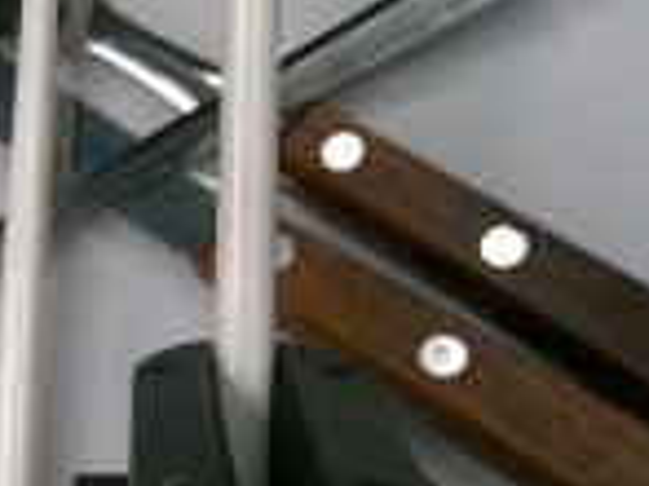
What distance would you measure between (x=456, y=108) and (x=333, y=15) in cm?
2.6

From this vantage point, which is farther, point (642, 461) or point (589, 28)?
point (589, 28)

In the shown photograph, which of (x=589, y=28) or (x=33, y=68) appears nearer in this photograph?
(x=33, y=68)

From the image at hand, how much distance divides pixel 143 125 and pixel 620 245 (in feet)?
0.243

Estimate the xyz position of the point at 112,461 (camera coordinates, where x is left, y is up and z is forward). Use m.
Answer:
(0.029, -0.030, 0.128)

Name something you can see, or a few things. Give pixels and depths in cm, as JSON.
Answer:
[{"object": "knife", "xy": [448, 351], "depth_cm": 13.1}]

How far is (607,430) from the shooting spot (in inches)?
5.00

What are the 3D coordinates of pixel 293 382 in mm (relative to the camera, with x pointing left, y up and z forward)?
(3, -13, 88)

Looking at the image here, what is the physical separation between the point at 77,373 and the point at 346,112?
0.059 meters

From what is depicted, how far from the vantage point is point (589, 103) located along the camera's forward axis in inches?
6.32

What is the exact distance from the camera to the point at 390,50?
157mm

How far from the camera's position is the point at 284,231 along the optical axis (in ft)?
0.455

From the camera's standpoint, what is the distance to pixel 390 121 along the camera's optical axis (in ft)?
0.519

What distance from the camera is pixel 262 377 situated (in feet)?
0.306

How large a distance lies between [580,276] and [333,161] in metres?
0.037

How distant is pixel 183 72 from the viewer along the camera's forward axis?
0.513 ft

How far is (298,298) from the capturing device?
134mm
